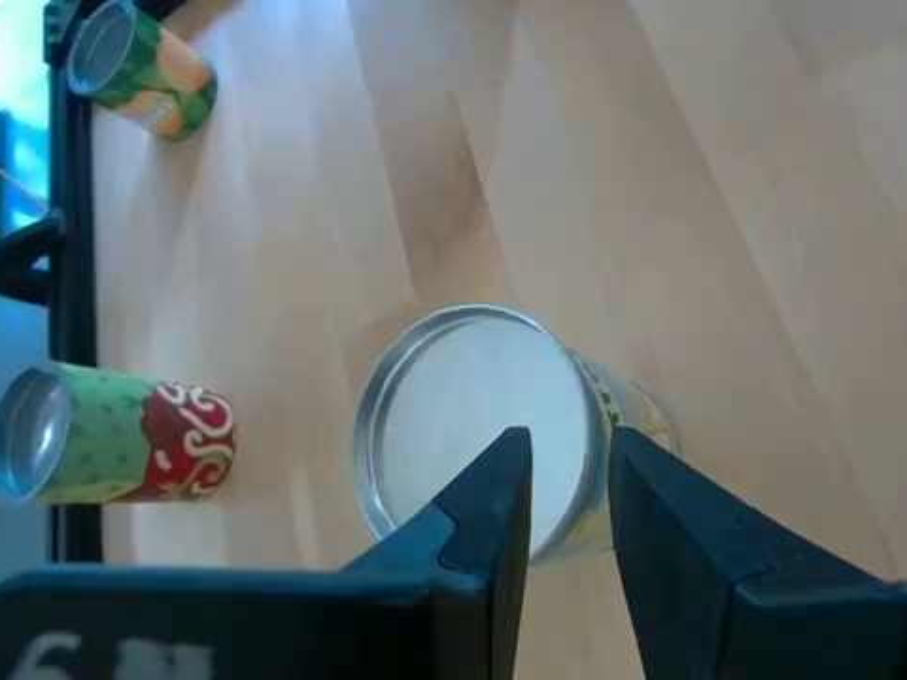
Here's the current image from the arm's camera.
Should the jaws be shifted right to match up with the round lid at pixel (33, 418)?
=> no
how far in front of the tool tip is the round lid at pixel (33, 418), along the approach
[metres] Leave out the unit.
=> 0.150
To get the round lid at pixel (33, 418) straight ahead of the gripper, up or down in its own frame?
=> down
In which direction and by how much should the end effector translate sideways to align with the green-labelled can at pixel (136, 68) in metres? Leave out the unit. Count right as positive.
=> -0.241
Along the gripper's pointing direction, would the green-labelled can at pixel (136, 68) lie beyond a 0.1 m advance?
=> yes
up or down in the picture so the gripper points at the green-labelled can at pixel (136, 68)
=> up
